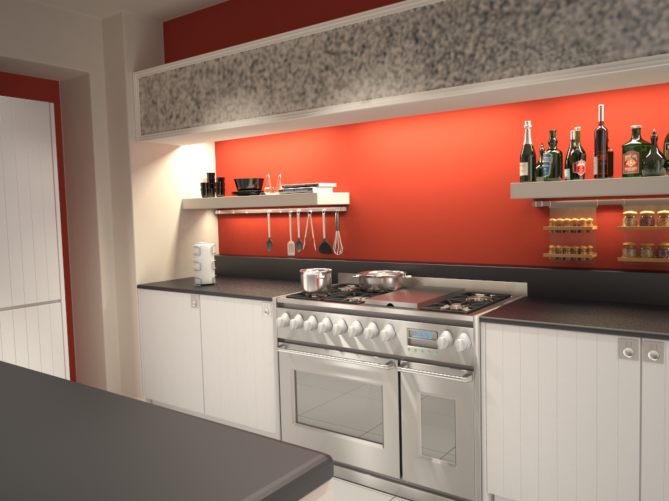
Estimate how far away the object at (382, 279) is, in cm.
363.7
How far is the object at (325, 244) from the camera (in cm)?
424.0
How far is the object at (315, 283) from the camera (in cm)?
353.7
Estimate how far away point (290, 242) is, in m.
4.464
